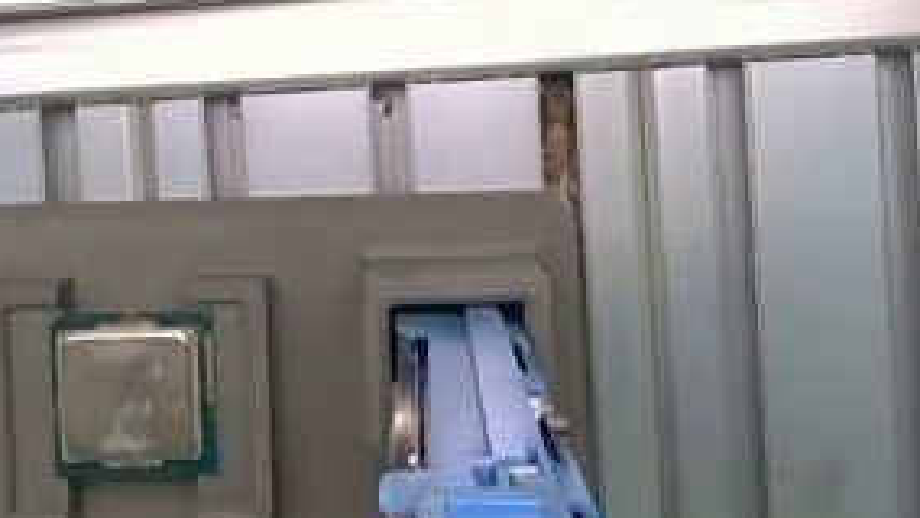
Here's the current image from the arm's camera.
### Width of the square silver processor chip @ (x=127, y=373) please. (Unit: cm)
3.3 centimetres

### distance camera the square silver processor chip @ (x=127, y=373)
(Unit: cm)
28.9 centimetres

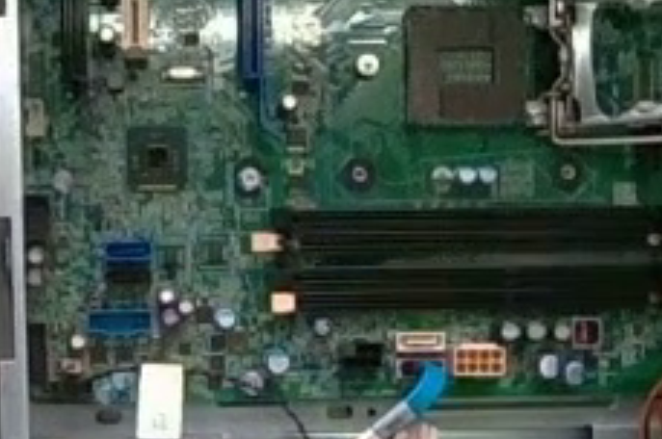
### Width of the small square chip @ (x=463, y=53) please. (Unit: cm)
4.3 centimetres

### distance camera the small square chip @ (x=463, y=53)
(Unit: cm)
40.4 centimetres

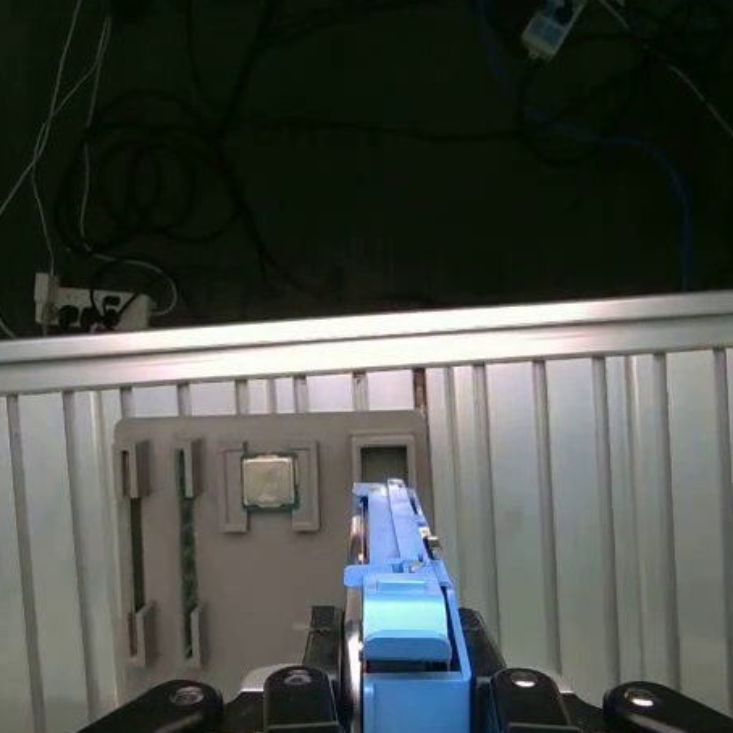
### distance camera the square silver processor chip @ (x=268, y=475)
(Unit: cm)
41.2 centimetres

